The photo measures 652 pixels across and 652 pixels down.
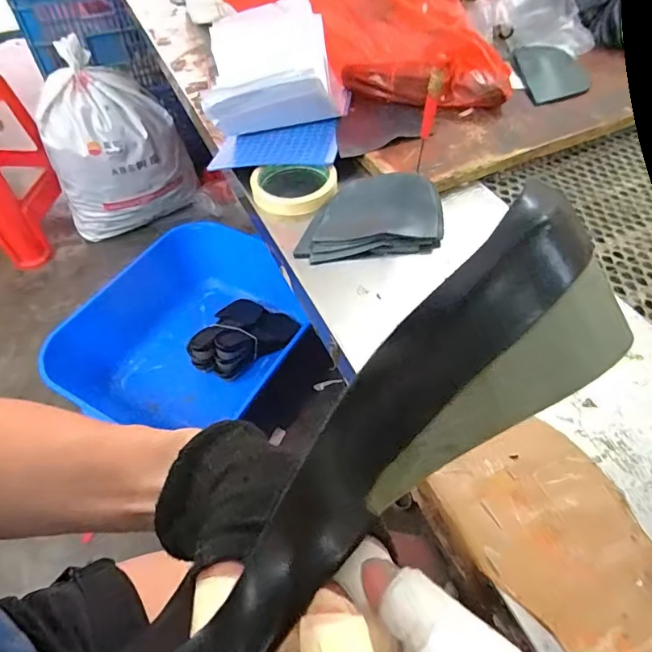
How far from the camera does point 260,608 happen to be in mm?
141

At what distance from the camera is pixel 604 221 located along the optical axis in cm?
50.4

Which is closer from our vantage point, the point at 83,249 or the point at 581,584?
the point at 581,584

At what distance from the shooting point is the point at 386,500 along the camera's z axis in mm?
131

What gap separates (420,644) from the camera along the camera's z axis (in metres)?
0.12

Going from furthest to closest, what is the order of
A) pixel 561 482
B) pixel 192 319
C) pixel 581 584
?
pixel 192 319, pixel 561 482, pixel 581 584

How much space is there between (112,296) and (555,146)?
1.17 meters

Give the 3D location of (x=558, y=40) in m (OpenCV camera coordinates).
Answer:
(0.329, -0.404, 0.662)

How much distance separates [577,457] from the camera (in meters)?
0.32

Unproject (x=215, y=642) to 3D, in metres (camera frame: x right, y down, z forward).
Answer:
(-0.032, 0.092, 0.136)

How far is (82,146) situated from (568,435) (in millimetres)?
1420

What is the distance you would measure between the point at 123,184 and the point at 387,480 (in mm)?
1464

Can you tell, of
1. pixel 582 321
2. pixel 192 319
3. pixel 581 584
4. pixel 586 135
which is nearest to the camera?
pixel 582 321

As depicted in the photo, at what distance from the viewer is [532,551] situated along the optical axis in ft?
0.92

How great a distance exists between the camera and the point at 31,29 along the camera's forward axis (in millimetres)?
1366

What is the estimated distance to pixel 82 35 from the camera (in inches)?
55.55

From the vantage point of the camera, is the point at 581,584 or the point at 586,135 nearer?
the point at 581,584

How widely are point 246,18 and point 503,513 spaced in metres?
0.53

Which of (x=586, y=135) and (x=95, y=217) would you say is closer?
(x=586, y=135)

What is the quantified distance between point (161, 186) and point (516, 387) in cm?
151.8

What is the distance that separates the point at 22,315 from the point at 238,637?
146.9 centimetres

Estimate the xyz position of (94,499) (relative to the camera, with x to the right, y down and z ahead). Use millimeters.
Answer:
(-119, 89, 240)

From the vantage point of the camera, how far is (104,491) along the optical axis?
0.789 ft
